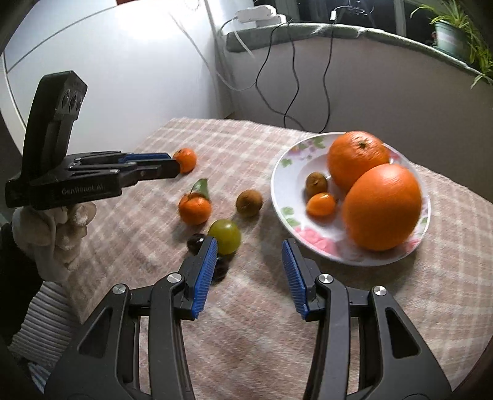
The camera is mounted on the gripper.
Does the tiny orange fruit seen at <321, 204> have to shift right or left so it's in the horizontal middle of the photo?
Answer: Left
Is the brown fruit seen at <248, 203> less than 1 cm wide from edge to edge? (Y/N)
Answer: N
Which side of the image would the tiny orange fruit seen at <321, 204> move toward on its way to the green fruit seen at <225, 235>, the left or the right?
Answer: Left
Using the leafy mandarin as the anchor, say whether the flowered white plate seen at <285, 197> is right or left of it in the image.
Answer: Right
